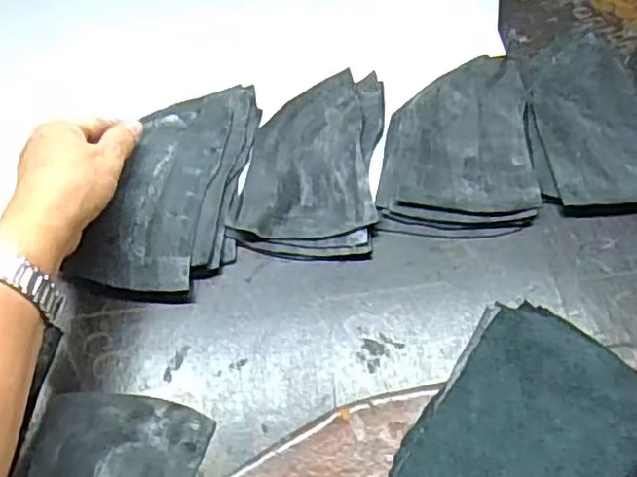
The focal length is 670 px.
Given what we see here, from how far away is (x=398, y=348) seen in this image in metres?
0.411

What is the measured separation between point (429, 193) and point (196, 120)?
0.600 ft

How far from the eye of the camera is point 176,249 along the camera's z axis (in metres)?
0.447

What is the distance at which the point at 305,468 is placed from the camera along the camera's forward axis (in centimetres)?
35.5

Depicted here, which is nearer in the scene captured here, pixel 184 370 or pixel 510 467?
pixel 510 467

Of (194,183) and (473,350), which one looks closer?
(473,350)

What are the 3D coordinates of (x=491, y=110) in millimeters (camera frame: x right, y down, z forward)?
(130, -96, 503)

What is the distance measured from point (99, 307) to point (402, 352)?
0.198 metres

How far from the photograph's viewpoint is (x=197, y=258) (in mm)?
443

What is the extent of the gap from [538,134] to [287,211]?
19.1cm

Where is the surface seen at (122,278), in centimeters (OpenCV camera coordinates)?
(-12.7, 2.6, 43.4)

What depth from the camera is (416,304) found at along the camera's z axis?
16.82 inches

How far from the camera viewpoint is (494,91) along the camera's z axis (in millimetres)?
517

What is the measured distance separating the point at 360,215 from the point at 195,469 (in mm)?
194

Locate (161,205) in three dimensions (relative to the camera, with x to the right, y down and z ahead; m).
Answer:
(-0.108, -0.022, 0.462)

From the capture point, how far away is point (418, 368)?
403 millimetres

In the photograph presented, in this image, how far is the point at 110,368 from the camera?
415 millimetres

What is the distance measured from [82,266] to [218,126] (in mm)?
145

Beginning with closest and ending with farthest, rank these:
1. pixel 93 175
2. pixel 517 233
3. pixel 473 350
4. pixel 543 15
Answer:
pixel 473 350, pixel 93 175, pixel 517 233, pixel 543 15

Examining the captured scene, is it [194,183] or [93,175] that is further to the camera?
[194,183]

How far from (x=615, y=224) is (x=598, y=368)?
5.74 inches

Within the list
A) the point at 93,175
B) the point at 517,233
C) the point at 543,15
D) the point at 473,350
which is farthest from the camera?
the point at 543,15

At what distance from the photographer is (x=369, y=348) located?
0.412 meters
